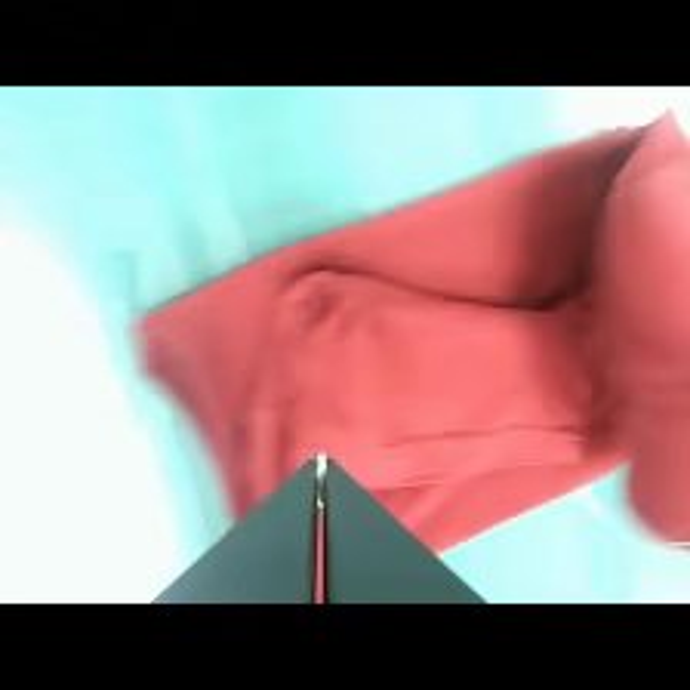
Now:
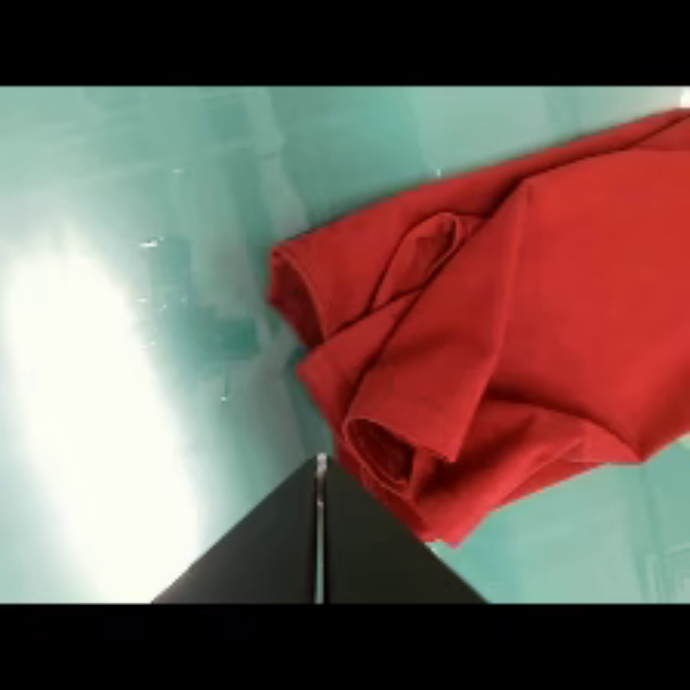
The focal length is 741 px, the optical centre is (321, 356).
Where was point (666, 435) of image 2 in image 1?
[566, 487]
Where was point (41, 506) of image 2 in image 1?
out of view
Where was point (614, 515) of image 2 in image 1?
[521, 567]
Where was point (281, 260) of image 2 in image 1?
[148, 327]
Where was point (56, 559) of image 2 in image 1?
out of view
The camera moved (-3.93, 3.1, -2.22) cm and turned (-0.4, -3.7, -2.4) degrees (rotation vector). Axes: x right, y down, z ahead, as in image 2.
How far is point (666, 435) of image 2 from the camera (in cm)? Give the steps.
In image 1: (566, 487)
Lens distortion: small
Corrected for the turn = (566, 487) rotated by (0.4, 3.7, 2.4) degrees = (614, 496)
Disparity in y = 496 - 435 = 61 px
Pixels from centre = 496 - 356 = 140 px
Depth = (focal length × move down - pixels from centre × move ahead) / disparity = (741 × 3.1 - 140 × (-2.22)) / 61 = (2297.1 - (-310.8)) / 61 = 2607.9 / 61 = 42.8 cm
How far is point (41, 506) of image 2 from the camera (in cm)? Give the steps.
In image 1: out of view, so can't triangulate
Estimated depth ≈ 40.8 cm
